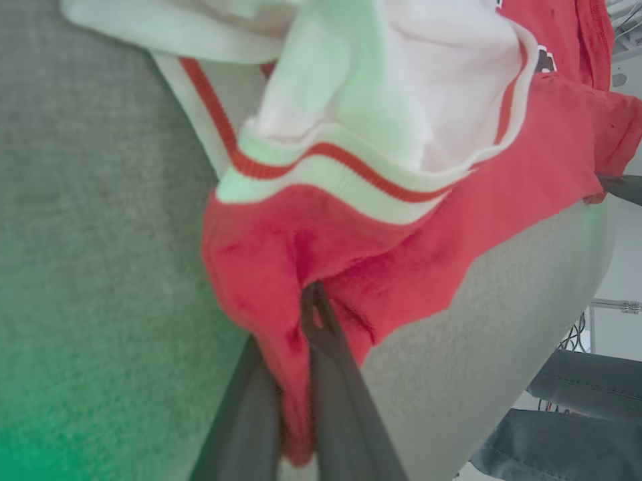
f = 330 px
The spot at x=16, y=71 is how far from the spot at x=48, y=69 (centimetres)?
0.6 cm.
Between the spot at x=48, y=159 and the spot at x=75, y=148, how far is it (centimetres)?
0.6 cm.
Depth of the spot at x=48, y=159 from the viewer (centimetres)?
6.8 cm.
Camera-to-spot at x=16, y=71 range (centimetres)?
6.2 cm.
